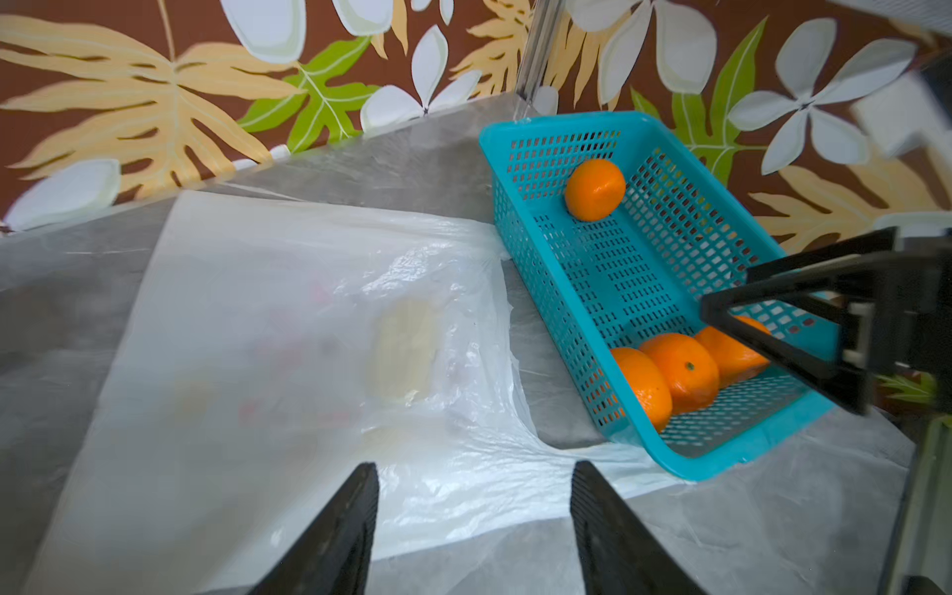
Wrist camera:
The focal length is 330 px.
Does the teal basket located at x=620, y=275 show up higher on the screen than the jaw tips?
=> Yes.
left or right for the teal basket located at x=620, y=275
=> The teal basket located at x=620, y=275? right.
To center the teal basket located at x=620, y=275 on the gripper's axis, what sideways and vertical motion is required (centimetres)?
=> Go 18.6 cm right and 8.4 cm down.
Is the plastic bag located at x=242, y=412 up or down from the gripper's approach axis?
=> The gripper should go down.
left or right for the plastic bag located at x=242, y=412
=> The plastic bag located at x=242, y=412? left.
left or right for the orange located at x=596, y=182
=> The orange located at x=596, y=182? right.
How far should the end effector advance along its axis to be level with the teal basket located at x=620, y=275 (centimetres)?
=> Roughly 32.7 cm.
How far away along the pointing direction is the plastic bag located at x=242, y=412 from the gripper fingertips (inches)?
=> Roughly 5.5 in.
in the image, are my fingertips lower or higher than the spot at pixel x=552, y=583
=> In the image, the fingertips appear higher than the spot at pixel x=552, y=583.
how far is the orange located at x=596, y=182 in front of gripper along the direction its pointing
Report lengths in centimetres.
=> Around 36.6 cm forward.
